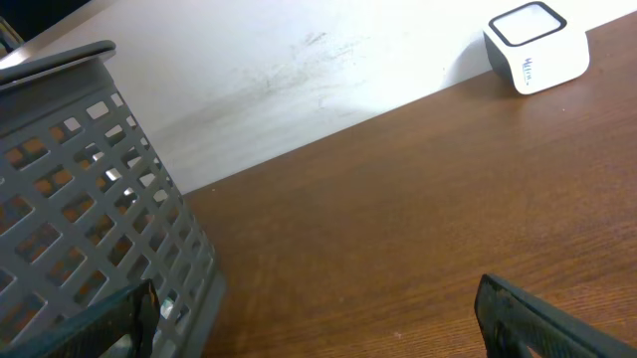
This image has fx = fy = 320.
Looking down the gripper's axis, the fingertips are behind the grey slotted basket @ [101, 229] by 15 centimetres.
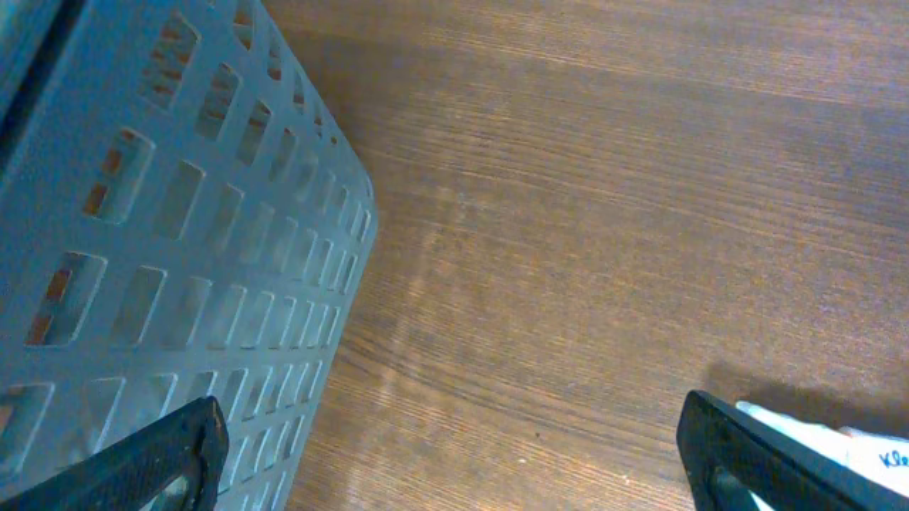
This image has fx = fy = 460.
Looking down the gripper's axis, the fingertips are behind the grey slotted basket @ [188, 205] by 8 centimetres.
